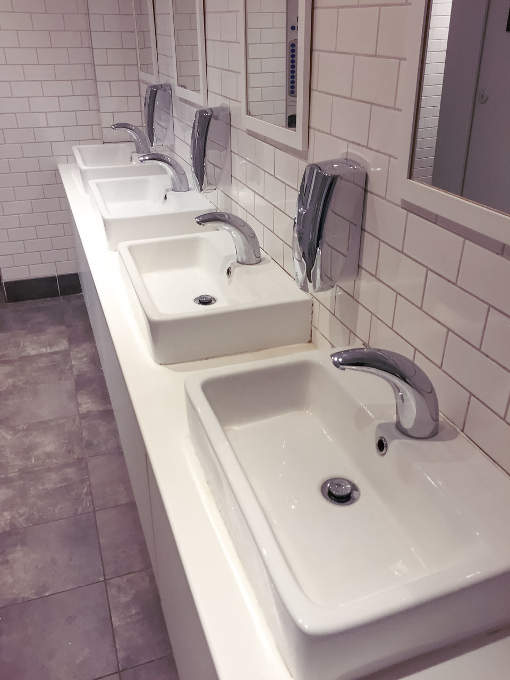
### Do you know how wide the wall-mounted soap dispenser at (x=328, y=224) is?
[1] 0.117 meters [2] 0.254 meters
1

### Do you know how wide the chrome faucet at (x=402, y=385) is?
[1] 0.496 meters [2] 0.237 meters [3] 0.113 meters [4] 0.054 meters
4

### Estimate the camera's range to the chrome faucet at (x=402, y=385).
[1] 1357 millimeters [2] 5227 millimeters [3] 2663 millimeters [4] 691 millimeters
1

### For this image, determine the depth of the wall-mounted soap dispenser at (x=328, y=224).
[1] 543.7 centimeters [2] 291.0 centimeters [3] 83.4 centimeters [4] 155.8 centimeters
4

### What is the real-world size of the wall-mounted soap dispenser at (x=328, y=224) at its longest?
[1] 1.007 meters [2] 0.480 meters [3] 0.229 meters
3

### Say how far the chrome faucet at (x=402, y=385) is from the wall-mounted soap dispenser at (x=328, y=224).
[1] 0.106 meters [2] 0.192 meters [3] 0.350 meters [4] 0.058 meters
3

